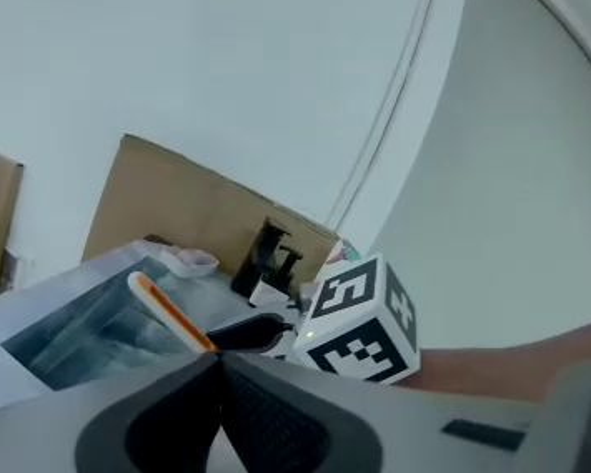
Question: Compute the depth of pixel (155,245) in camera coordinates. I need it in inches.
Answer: 19.3 in

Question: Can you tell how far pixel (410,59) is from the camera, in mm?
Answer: 604 mm

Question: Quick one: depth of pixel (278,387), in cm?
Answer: 7.8 cm

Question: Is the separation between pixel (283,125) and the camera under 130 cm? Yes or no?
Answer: Yes

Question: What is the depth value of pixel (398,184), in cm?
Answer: 63.8 cm

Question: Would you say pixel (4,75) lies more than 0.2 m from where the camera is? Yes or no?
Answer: Yes

